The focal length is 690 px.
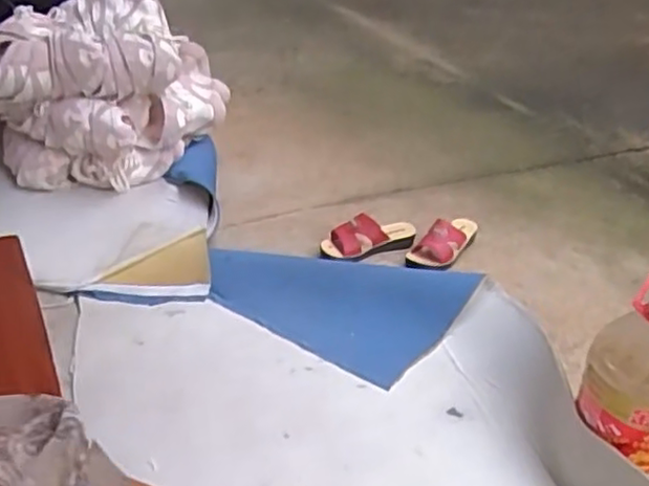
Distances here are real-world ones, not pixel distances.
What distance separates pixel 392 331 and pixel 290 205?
1.748 feet

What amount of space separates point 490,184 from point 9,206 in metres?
1.17

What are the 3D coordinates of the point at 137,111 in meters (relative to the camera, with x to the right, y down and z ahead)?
(-0.439, -0.310, 1.663)

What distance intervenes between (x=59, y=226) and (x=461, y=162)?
103.7 cm

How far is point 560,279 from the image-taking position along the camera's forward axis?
57.96 inches

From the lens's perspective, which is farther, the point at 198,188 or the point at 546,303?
the point at 198,188

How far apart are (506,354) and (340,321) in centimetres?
31.0

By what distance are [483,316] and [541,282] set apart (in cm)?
27.1

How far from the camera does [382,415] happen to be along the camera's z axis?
43.95 inches

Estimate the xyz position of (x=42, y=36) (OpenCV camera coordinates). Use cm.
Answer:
(-61.2, -45.1, 154.6)

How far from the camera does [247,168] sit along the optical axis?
69.96 inches

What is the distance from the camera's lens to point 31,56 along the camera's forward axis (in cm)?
152.1

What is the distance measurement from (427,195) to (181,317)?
72.4 cm

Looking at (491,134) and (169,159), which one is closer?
(169,159)

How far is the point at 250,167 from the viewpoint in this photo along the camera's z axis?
1.79 meters

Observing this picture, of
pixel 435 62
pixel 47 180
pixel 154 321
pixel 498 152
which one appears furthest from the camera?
pixel 435 62

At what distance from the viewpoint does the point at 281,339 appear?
1247 mm

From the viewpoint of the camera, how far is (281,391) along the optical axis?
1163 mm

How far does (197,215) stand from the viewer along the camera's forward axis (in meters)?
1.56

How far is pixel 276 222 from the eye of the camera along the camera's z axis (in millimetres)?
1645

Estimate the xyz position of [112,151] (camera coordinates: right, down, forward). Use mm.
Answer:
(-478, -208, 1599)

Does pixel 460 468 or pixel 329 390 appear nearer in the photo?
pixel 460 468

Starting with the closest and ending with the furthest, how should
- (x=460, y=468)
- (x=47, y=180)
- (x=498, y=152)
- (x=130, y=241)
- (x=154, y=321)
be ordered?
(x=460, y=468) → (x=154, y=321) → (x=130, y=241) → (x=47, y=180) → (x=498, y=152)
